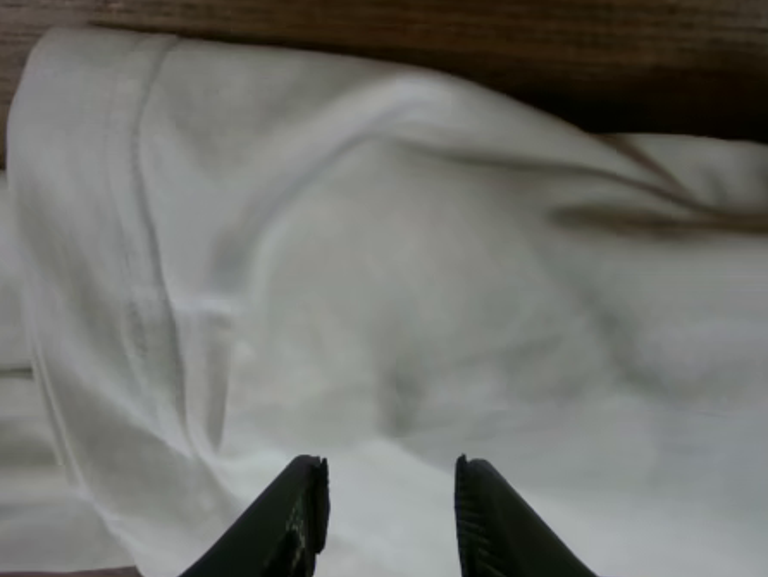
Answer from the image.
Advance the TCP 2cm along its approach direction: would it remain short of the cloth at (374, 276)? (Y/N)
Y

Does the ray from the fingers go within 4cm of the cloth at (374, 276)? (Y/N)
Y

